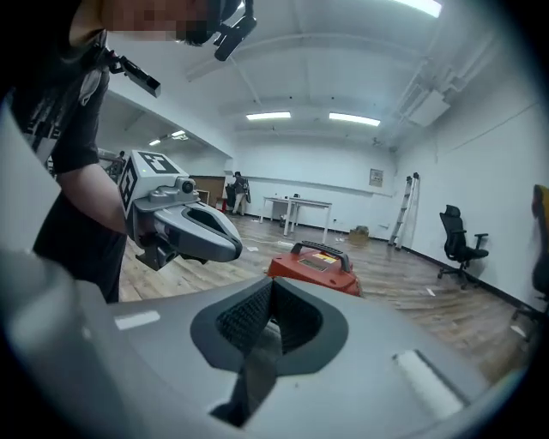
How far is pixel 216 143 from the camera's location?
3988mm

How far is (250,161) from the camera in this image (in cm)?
507.7

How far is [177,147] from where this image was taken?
6172 millimetres

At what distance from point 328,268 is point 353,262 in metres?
1.710

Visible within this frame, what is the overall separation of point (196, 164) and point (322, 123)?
601.2 cm

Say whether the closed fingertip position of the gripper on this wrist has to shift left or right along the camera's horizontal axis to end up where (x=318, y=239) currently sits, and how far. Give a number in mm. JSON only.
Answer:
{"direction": "right", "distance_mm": 1002}

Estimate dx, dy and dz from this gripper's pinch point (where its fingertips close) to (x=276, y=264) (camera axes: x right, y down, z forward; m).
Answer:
(0.014, 0.054, 0.160)

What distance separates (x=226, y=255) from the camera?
0.125 metres

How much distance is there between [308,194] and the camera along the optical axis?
14.825 feet

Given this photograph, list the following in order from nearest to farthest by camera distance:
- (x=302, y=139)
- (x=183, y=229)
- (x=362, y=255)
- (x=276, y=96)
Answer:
(x=183, y=229) < (x=362, y=255) < (x=276, y=96) < (x=302, y=139)

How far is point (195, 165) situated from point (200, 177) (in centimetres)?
71.2

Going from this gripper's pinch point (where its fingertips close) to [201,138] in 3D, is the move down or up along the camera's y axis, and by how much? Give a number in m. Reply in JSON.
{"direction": "up", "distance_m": 2.383}

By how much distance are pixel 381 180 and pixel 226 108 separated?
5845 millimetres

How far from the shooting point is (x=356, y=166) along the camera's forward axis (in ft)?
12.565

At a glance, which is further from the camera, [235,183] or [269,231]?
[235,183]

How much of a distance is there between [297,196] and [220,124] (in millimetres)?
3774

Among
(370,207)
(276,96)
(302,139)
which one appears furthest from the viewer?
(302,139)

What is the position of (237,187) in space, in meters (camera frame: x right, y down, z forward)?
(-1.352, -1.027, 4.669)

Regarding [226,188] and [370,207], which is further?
[226,188]

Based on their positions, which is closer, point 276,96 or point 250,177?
point 276,96

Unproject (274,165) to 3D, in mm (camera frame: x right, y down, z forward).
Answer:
(56, -1912, 4773)

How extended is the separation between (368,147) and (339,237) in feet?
11.020

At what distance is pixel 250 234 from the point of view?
90.85 inches

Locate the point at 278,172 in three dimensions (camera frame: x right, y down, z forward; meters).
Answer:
(0.185, -1.595, 4.756)

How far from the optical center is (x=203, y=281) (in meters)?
0.749

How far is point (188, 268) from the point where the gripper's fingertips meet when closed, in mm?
1040

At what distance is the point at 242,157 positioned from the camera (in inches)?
204.04
